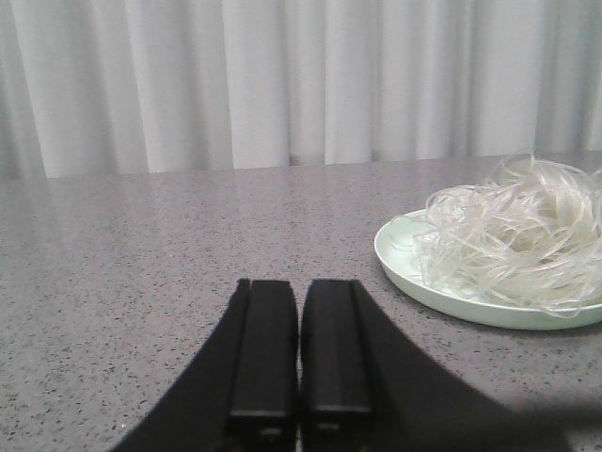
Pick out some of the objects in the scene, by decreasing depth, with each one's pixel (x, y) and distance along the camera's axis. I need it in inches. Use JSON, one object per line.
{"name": "pale green plate", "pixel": [393, 241], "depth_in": 15.7}
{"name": "translucent white noodle", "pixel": [530, 235], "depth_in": 12.0}

